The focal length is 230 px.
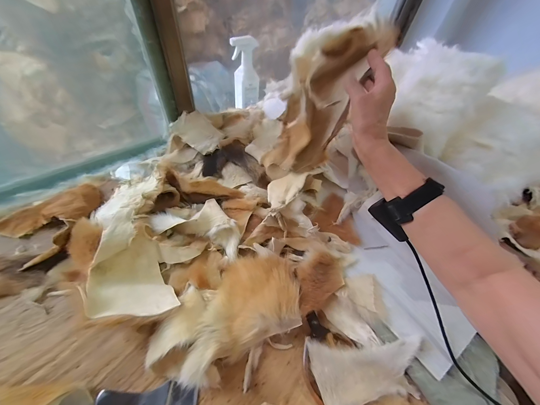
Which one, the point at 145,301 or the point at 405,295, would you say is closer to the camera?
the point at 145,301

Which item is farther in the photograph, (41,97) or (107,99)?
(107,99)

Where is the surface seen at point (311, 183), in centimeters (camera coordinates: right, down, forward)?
(9.3, -4.1, 51.1)

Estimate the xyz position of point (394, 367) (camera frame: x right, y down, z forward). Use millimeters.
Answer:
(192, 256, 355)

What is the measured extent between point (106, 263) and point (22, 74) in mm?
1471

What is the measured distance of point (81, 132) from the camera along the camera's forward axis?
1.459 metres

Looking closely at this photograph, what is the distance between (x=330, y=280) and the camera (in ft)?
1.362

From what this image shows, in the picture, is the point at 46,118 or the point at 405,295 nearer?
the point at 405,295

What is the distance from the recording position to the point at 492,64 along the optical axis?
1.658 feet

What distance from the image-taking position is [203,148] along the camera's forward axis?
554 mm

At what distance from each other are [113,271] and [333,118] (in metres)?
0.475

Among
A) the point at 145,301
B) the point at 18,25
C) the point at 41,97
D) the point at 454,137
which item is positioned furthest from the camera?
the point at 41,97

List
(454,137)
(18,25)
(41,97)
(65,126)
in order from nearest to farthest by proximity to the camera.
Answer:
(454,137)
(18,25)
(41,97)
(65,126)

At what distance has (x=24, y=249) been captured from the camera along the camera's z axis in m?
0.410

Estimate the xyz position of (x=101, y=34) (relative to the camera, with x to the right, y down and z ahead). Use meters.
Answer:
(-0.911, -0.907, 1.239)

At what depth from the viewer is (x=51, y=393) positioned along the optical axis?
11.59 inches

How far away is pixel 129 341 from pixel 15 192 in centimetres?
38.8

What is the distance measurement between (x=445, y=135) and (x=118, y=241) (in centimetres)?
64.2

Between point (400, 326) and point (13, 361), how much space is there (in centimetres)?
59.2

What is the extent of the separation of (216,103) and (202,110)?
4.11 inches

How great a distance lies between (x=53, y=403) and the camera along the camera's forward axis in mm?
286

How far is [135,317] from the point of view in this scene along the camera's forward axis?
0.333 meters

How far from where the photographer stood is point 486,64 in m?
0.495
